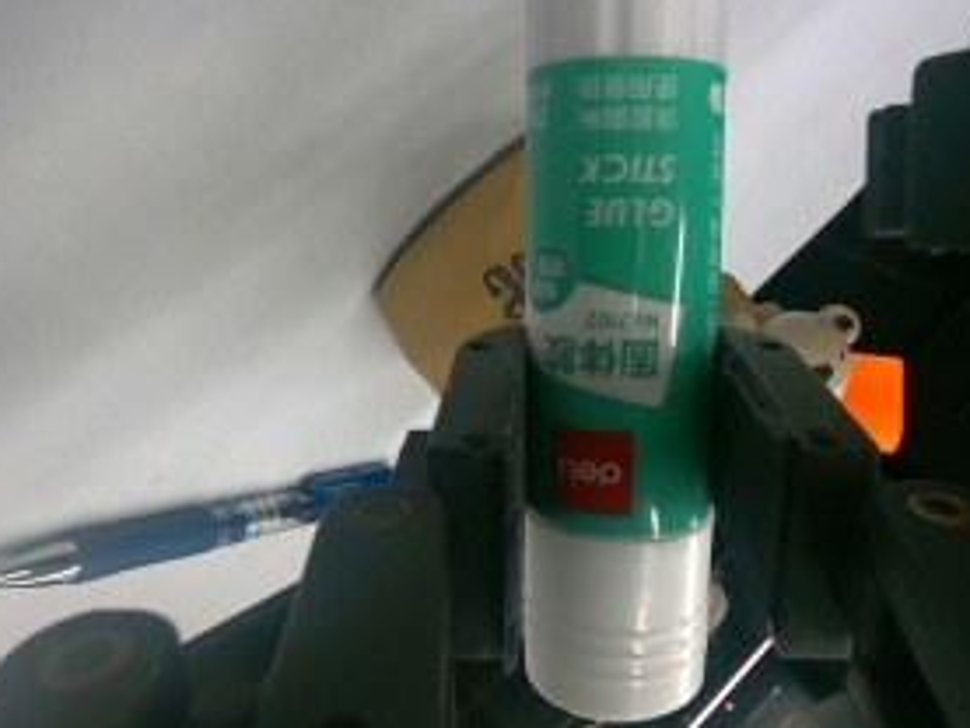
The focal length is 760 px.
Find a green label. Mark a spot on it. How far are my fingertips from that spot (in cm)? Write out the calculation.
Where the fingertips would meet: pixel (612, 389), depth ~ 11.2 cm
Green label: pixel (621, 110), depth ~ 7.4 cm
Forward = object depth - fingertip depth = 7.4 - 11.2 = -3.8 cm
Right of the fingertips ~ -0.2 cm
Down from the fingertips ~ -2.9 cm
Straight-line distance = sqrt(forward**2 + right**2 + down**2) = sqrt((-3.8)**2 + (-0.2)**2 + (-2.9)**2) = 4.8 cm
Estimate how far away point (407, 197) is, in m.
0.182
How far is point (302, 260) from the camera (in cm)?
17.0
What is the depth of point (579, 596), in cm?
8.4
